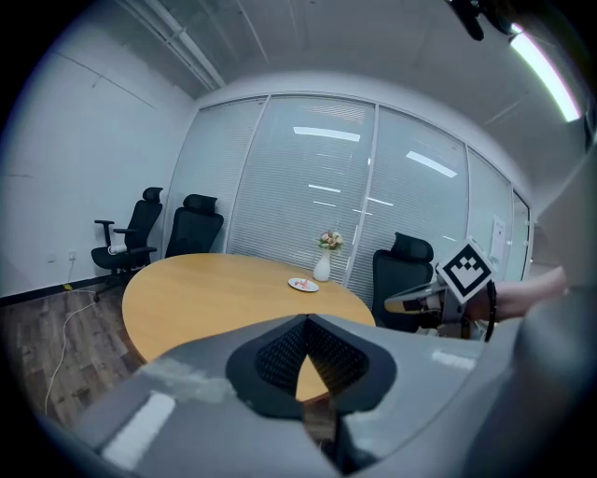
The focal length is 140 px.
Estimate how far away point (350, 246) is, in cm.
104.9
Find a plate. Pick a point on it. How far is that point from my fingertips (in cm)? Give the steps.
Where the fingertips would meet: pixel (310, 305), depth ≈ 11.0 cm
Plate: pixel (303, 286), depth ≈ 67.6 cm
Forward = object depth − fingertip depth = 67.6 − 11.0 = 56.6 cm
Right of the fingertips ≈ 0.6 cm
Down from the fingertips ≈ 17.3 cm
Distance = √(forward² + right² + down²) = √(56.6² + 0.6² + 17.3²) = 59.2 cm
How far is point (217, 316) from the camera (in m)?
0.316
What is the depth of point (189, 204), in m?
1.090
